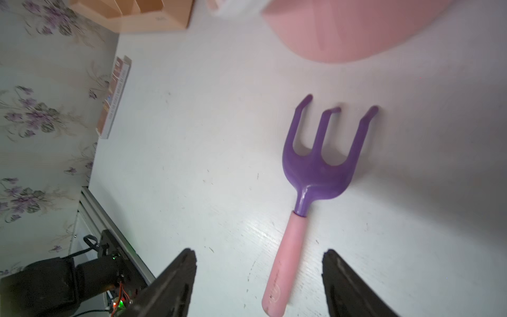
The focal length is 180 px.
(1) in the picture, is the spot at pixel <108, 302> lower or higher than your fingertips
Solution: The spot at pixel <108, 302> is lower in the picture.
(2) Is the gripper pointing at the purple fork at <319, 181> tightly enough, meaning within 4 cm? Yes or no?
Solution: No
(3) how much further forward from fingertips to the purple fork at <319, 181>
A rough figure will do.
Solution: 7 cm along the approach axis.
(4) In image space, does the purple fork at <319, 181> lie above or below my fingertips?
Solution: In the frame, the purple fork at <319, 181> is above the fingertips.
